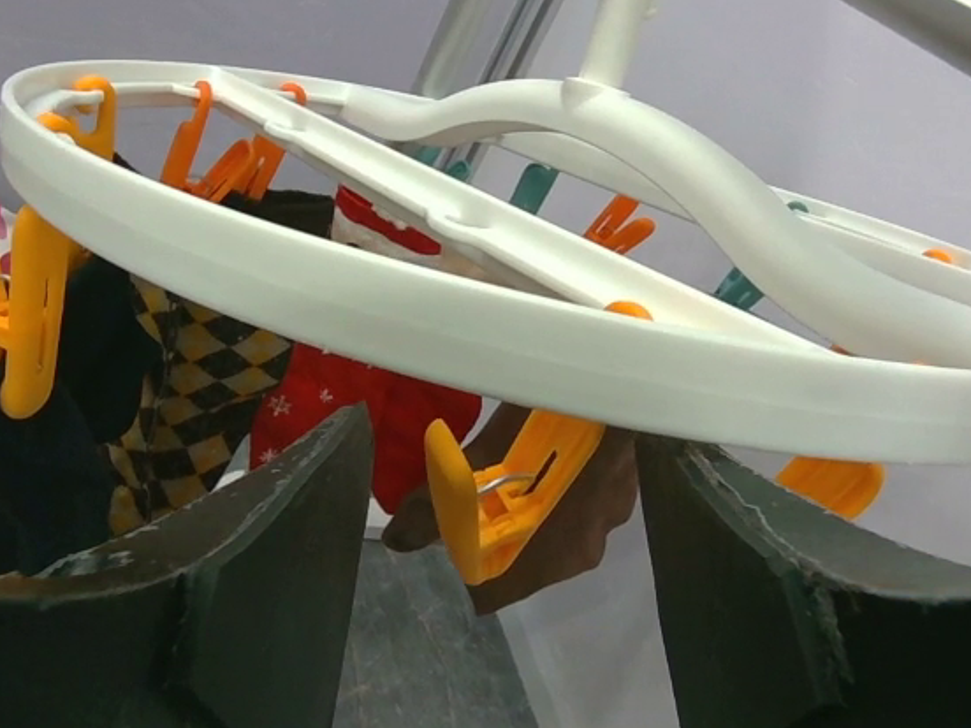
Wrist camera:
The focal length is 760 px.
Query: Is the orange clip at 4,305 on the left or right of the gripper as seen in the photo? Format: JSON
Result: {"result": "left"}
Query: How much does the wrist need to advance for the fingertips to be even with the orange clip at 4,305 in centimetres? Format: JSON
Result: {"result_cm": 4.2}
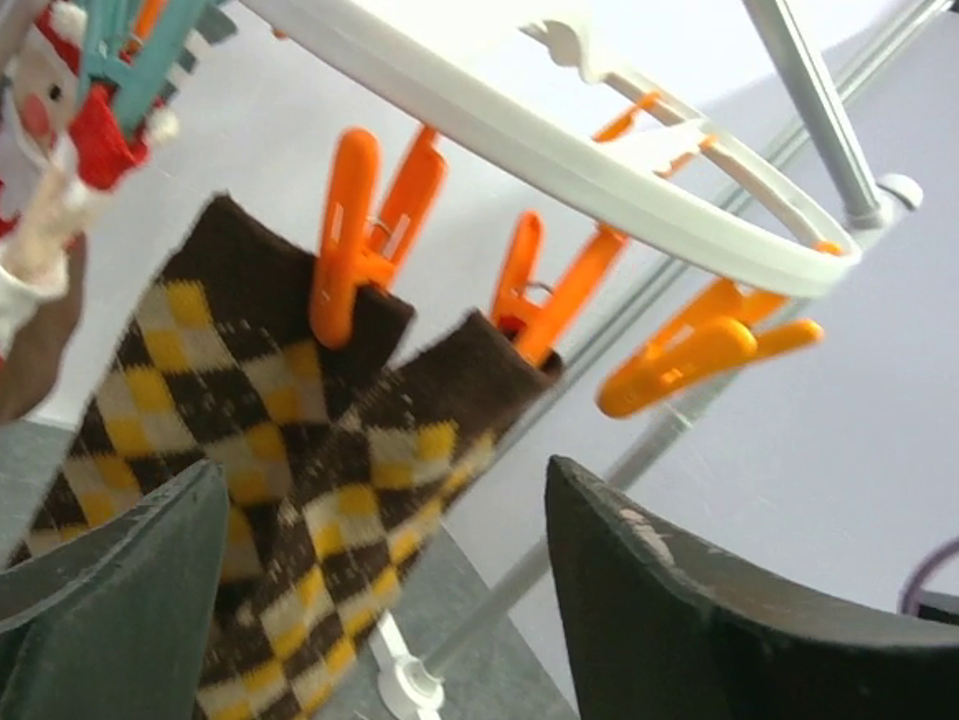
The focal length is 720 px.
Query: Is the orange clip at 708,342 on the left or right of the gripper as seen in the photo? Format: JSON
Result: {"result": "right"}
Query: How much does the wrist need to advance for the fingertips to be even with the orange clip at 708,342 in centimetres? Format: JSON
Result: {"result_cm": 6.6}
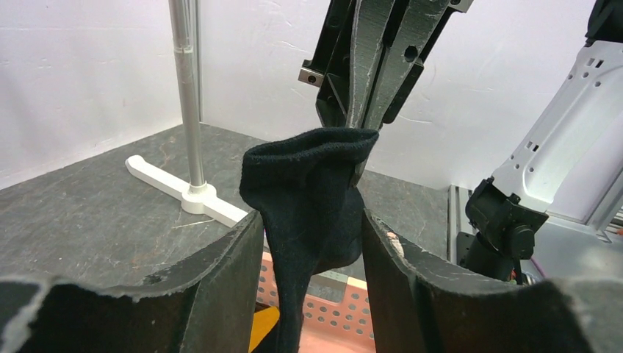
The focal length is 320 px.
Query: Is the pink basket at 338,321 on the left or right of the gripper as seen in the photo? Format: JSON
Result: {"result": "right"}
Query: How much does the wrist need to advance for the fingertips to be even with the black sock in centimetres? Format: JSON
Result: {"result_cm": 0.9}
